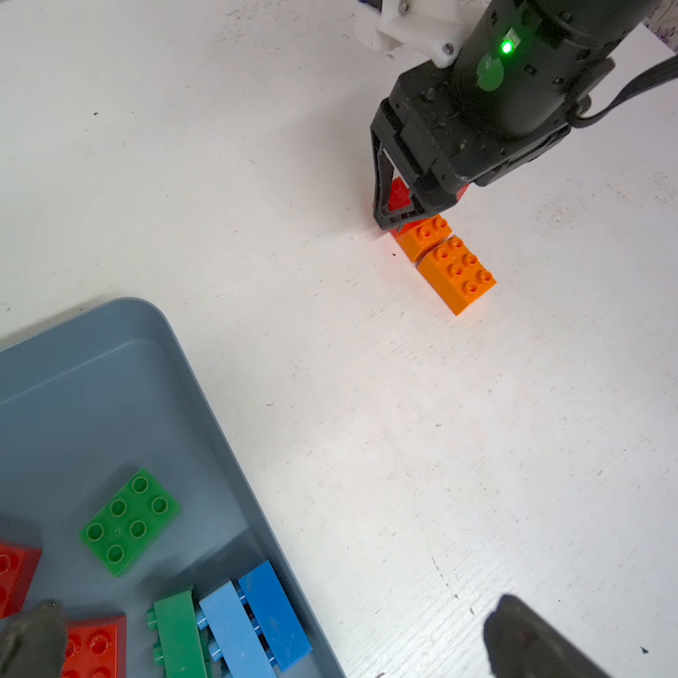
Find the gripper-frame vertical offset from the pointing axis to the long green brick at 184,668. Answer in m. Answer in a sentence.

The gripper's vertical error to the long green brick at 184,668, expressed in its own frame, is 0.129 m down.

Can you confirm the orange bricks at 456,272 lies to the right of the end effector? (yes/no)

yes

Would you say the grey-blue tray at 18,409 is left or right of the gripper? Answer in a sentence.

Relative to the gripper, the grey-blue tray at 18,409 is on the left.

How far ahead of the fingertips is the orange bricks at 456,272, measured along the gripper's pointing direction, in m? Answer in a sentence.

The orange bricks at 456,272 lies ahead of the gripper tips, along the gripper axis, by 0.258 m.

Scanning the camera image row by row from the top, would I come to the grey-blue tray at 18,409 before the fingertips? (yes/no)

Yes.

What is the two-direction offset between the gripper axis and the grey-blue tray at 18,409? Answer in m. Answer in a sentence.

To center the grey-blue tray at 18,409 on the tool axis, the gripper moves 0.167 m left and 0.054 m down.

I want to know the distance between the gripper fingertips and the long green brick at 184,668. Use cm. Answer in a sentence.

Measured at the fingertips, my distance to the long green brick at 184,668 is 15.2 cm.

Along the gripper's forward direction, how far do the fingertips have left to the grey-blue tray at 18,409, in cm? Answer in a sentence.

The forward offset of the grey-blue tray at 18,409 from the gripper's fingertips along the approach axis is 17.4 cm.

